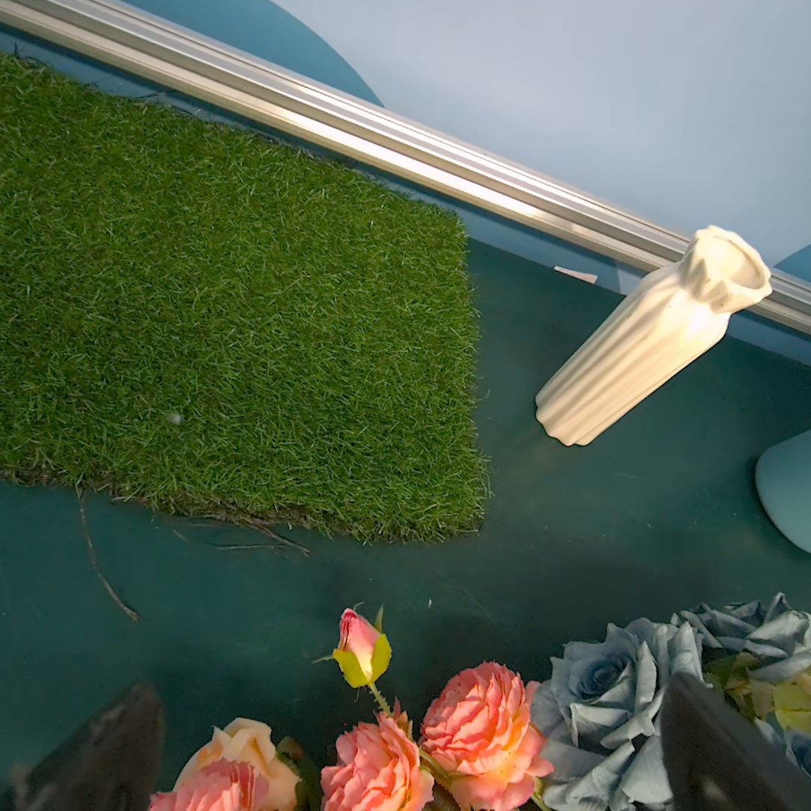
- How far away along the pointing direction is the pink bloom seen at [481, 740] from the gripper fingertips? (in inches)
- Roughly 3.4 inches
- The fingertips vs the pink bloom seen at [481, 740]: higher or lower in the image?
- Higher
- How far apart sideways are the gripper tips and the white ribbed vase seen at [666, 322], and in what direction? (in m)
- 0.149 metres right
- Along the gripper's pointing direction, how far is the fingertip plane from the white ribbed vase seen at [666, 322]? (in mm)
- Roughly 215 millimetres
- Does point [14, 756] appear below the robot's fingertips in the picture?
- Yes
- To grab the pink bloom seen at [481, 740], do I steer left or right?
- Right
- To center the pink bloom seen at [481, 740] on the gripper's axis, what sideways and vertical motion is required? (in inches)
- 1.4 inches right / 6.3 inches down
